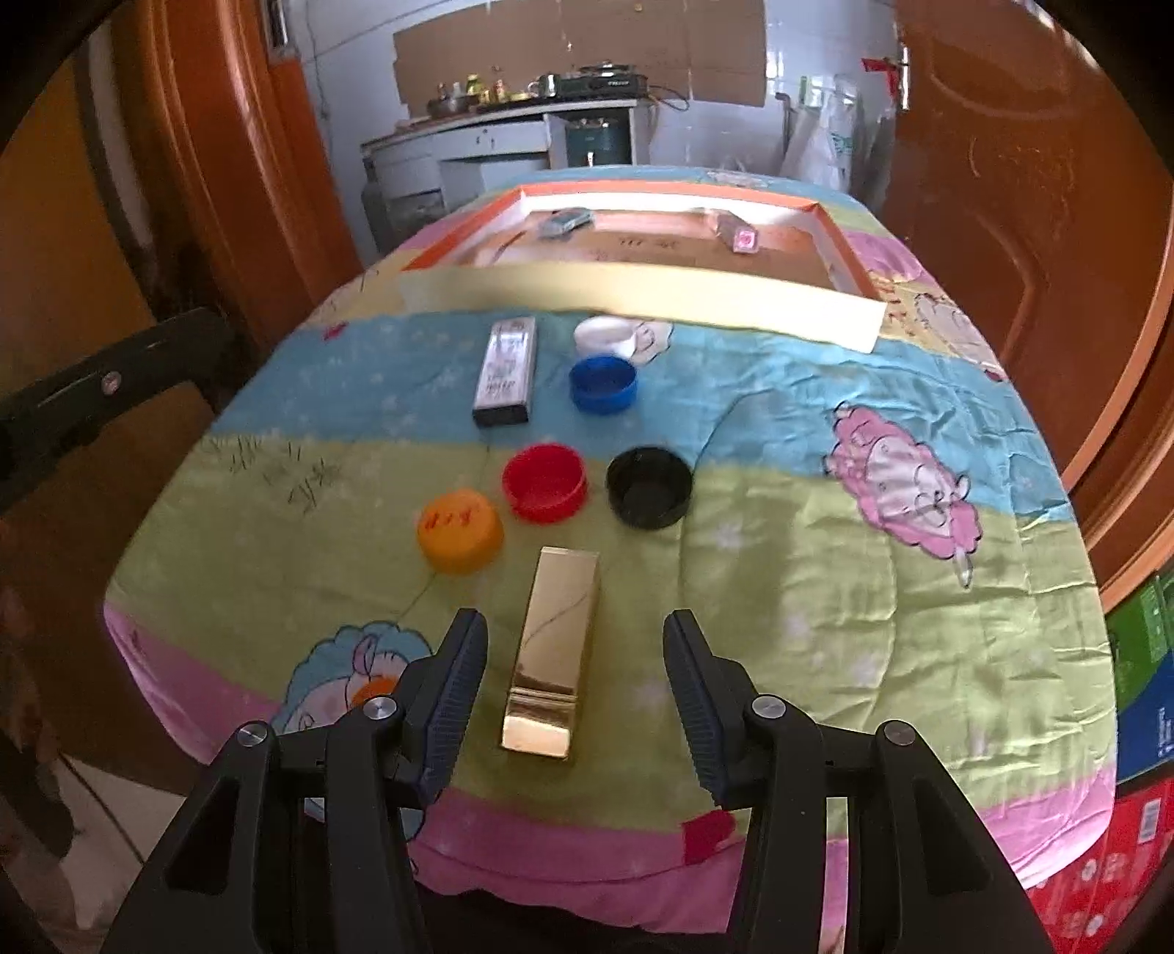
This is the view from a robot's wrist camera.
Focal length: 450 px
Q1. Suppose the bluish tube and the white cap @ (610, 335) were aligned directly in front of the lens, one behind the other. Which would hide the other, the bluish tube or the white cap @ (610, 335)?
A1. the white cap

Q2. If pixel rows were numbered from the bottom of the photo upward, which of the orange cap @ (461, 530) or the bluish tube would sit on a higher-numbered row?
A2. the bluish tube

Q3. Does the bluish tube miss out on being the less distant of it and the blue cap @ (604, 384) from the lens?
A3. yes

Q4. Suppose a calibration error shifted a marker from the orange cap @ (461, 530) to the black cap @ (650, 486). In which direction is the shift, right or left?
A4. right

